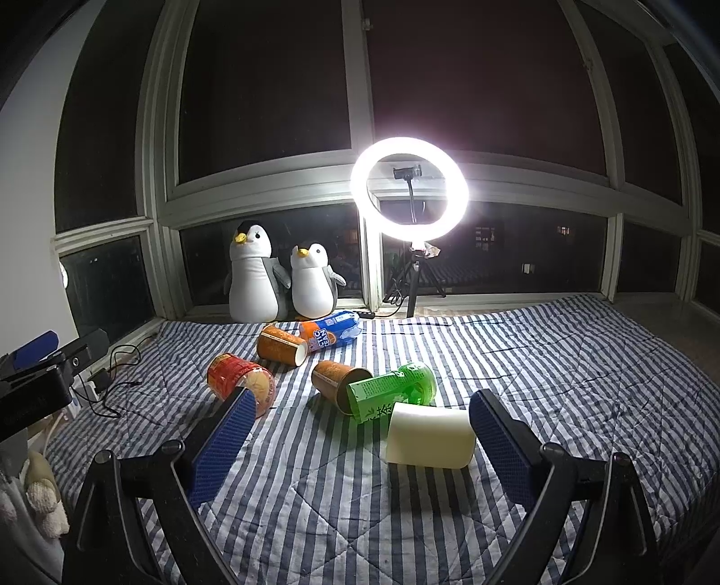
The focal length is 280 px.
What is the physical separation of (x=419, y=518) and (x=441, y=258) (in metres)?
0.729

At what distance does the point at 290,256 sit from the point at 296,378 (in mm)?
393

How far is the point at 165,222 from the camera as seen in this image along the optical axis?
0.761 m

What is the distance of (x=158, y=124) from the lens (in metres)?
0.616

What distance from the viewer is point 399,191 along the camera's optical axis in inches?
26.67

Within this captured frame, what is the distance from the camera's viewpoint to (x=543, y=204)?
67.9 cm

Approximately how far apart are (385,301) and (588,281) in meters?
0.801

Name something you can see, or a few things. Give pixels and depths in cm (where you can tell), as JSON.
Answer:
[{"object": "green bottle", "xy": [394, 390], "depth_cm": 37.4}, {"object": "white cup", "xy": [430, 434], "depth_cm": 27.7}, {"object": "red tub", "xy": [241, 383]}, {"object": "striped bed cover", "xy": [563, 360], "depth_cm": 45.4}, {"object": "brown cup", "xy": [335, 380], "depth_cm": 39.0}]

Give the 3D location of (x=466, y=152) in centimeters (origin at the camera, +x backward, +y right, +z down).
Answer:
(-66.1, 30.3, -46.0)

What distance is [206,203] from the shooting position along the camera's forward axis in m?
0.733

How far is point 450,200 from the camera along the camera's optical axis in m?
0.563

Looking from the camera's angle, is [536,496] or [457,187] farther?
[457,187]

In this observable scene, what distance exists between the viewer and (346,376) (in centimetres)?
39.1

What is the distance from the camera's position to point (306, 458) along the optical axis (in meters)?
0.323

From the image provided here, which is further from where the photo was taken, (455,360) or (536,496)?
(455,360)

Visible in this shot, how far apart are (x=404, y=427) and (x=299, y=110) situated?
2.744ft

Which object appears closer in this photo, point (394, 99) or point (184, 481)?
point (184, 481)

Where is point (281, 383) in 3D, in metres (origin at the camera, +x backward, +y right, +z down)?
(-0.491, -0.147, 0.132)
